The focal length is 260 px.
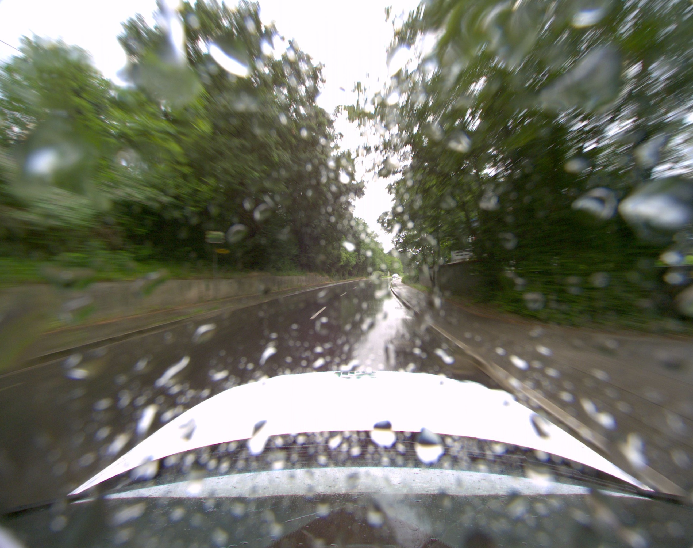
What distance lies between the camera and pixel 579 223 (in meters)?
7.27

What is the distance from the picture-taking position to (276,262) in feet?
81.2

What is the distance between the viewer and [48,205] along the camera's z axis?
276 inches

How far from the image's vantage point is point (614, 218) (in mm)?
7692

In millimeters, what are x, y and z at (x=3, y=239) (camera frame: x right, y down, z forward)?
(-8777, -834, 6546)

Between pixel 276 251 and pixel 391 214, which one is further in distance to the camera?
pixel 276 251

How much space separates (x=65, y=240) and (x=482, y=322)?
11797mm

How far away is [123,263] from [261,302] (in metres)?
6.26

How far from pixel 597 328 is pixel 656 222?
3.11 meters

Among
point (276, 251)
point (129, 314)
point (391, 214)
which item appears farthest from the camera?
point (276, 251)

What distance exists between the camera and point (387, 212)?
42.0 feet

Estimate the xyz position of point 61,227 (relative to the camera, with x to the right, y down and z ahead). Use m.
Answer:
(-7.72, -1.19, 6.90)

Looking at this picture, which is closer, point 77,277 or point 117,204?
point 77,277

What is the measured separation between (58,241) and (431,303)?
1260 centimetres

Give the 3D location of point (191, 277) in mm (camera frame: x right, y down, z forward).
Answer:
(-7099, 209, 11509)

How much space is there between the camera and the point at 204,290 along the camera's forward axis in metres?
12.3

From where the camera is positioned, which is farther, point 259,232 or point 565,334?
point 259,232

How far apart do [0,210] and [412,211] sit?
12279 millimetres

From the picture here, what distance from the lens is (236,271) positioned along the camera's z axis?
16.3 m

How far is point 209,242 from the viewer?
42.3 feet

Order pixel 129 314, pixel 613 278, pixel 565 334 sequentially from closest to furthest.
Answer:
1. pixel 565 334
2. pixel 613 278
3. pixel 129 314

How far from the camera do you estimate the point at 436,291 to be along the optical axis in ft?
54.7

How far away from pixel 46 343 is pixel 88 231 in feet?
12.7
